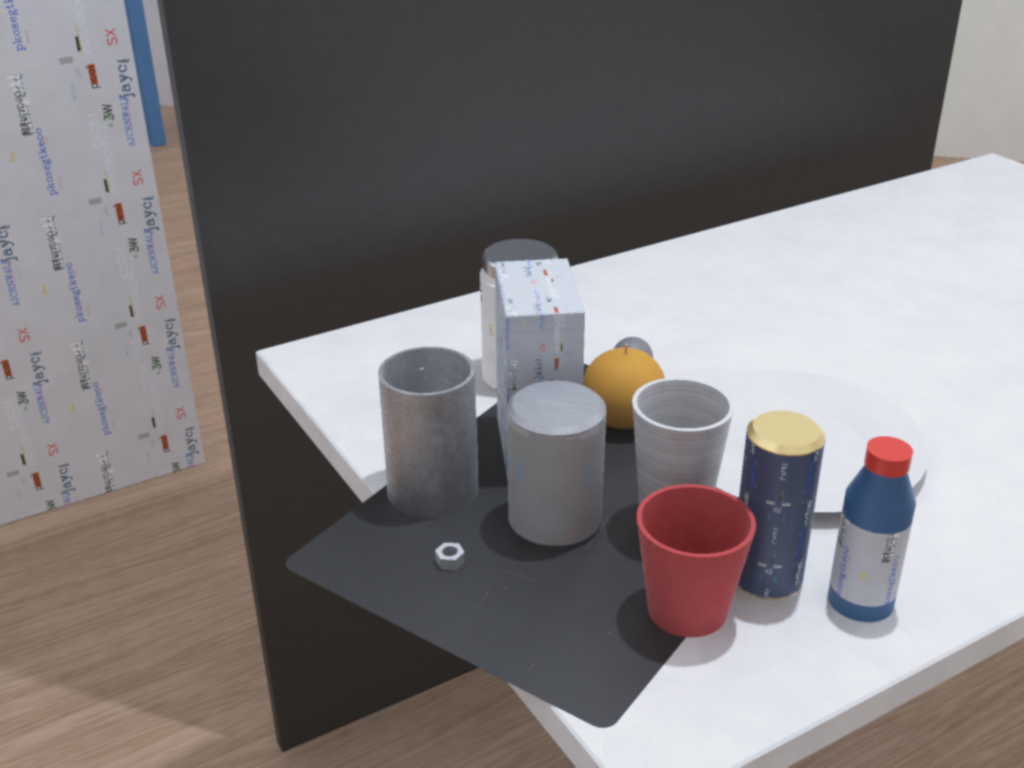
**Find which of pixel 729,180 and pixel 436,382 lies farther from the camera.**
pixel 729,180

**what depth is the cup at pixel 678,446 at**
roughly 83.5 centimeters

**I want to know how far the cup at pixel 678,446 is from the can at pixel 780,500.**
roughly 8.6 centimeters

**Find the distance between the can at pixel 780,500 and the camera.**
roughly 78.7 centimeters

